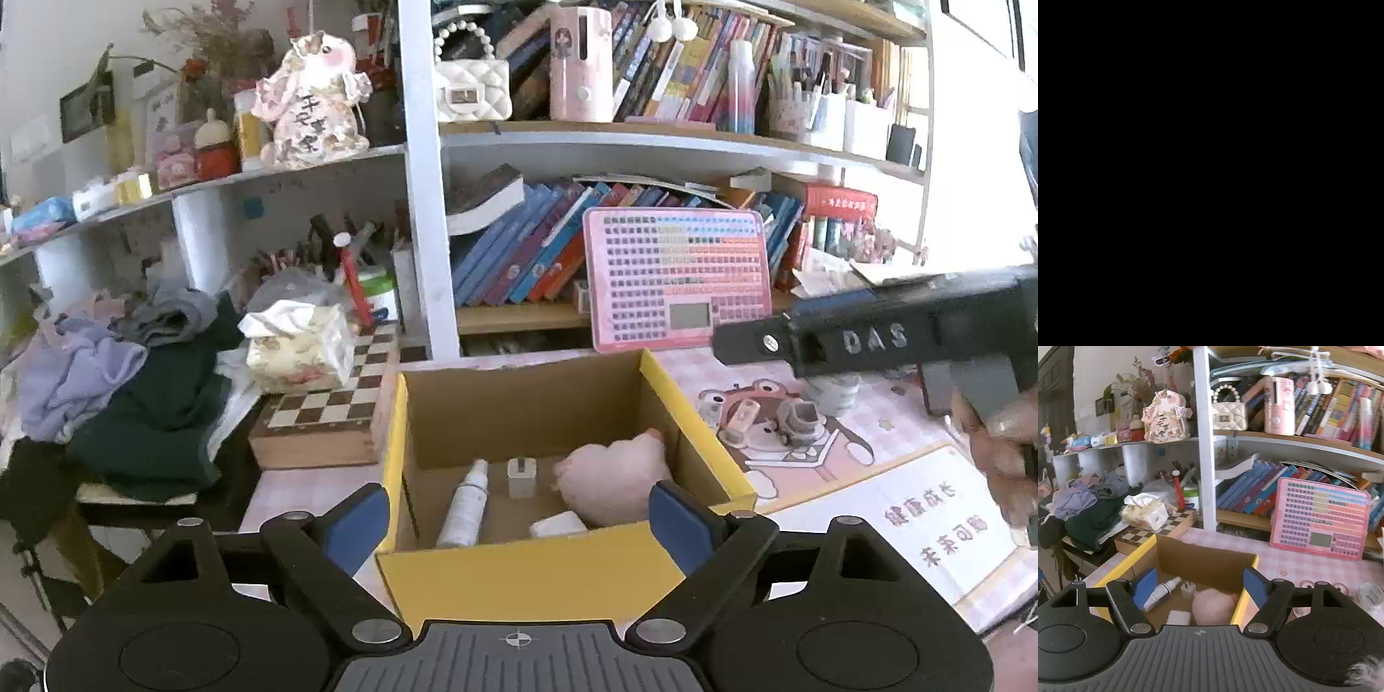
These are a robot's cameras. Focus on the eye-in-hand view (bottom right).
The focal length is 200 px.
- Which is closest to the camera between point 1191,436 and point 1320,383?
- point 1320,383
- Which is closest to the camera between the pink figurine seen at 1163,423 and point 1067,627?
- point 1067,627
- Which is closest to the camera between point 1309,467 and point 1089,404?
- point 1309,467
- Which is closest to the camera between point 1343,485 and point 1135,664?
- point 1135,664
